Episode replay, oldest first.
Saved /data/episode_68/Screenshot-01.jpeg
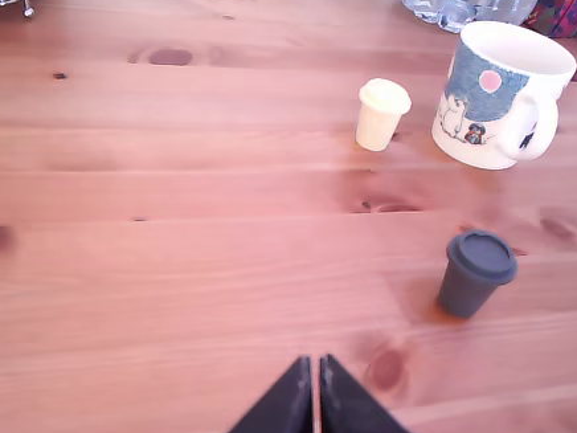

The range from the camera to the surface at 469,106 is 42.3 centimeters.
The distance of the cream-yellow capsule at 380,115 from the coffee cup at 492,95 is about 7.7 centimeters.
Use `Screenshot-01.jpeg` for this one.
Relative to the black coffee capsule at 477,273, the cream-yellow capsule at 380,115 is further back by 11.9 centimeters.
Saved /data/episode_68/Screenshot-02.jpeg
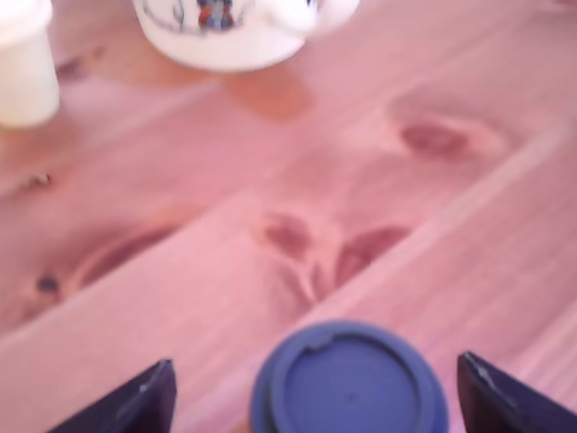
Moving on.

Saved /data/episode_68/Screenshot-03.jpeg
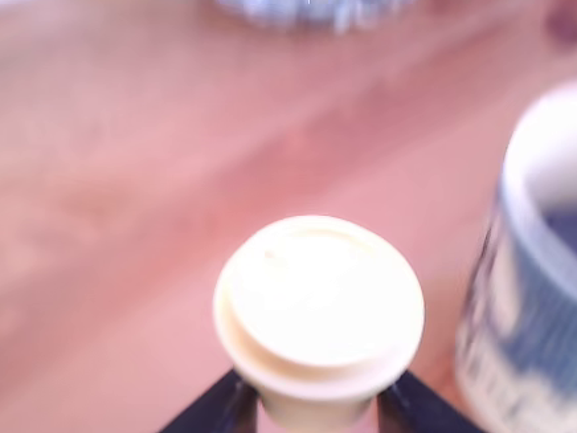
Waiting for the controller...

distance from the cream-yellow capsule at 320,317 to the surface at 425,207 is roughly 15.4 centimeters
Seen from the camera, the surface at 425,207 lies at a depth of 24.6 centimeters.
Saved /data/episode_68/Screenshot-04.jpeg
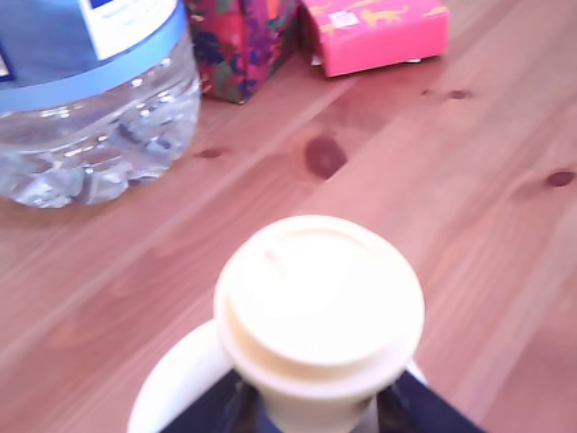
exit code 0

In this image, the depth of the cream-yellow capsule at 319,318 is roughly 10.2 centimeters.
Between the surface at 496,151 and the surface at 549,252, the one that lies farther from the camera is the surface at 496,151.
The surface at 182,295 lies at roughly 29.6 centimeters from the camera.
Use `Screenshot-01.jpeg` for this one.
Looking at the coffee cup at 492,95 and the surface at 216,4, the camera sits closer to the coffee cup at 492,95.
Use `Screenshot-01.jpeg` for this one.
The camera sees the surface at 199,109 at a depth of 42.6 centimeters.
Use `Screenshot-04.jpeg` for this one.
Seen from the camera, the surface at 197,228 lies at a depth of 33.1 centimeters.
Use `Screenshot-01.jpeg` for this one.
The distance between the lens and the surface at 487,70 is 40.5 centimeters.
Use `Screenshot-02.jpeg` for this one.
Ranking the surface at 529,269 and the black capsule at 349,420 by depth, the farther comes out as the surface at 529,269.
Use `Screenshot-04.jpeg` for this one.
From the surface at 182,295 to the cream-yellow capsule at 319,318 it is 20.4 centimeters.
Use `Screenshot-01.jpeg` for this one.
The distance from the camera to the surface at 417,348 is 30.0 centimeters.
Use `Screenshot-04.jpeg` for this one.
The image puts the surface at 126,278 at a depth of 30.7 centimeters.
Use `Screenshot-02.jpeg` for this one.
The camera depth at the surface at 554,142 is 21.2 centimeters.
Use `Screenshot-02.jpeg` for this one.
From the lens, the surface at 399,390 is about 10.7 centimeters away.
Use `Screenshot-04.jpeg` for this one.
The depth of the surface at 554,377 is 24.9 centimeters.
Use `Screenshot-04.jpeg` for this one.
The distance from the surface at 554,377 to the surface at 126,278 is 20.7 centimeters.
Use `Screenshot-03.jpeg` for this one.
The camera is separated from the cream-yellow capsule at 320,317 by 10.2 centimeters.
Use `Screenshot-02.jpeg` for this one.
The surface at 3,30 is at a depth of 17.6 centimeters.
